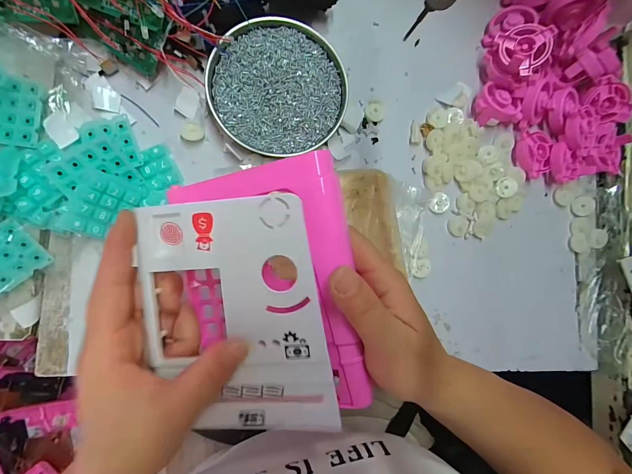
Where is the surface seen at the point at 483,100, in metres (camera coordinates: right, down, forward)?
(0.186, -0.151, 0.350)

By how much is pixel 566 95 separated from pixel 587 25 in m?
0.068

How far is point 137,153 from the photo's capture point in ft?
0.969

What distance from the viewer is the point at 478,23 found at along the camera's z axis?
37.8 centimetres

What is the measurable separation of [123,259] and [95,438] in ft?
0.317

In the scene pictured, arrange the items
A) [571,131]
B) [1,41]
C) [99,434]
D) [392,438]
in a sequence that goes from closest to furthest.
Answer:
[99,434], [392,438], [1,41], [571,131]

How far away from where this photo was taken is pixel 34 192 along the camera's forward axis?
0.879 ft

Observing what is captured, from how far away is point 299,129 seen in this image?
0.320m

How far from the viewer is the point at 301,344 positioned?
18.4cm

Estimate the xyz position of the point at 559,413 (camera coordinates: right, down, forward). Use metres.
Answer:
(0.214, 0.155, 0.276)

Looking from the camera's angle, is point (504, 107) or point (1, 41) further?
point (504, 107)

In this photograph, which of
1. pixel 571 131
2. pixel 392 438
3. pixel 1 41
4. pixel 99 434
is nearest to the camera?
pixel 99 434

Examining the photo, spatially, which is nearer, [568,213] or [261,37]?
[261,37]

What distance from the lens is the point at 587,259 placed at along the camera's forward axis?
386 mm

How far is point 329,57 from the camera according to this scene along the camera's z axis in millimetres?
328

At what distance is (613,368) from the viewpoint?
0.374m

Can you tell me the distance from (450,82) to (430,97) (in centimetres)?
3.0

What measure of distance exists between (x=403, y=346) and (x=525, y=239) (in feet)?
0.930

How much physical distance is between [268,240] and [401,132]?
246mm

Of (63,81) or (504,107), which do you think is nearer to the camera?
(63,81)

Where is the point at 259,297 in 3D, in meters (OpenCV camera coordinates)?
(-0.033, 0.035, 0.185)

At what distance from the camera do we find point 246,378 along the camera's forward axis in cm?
19.6

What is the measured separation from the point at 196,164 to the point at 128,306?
0.569ft
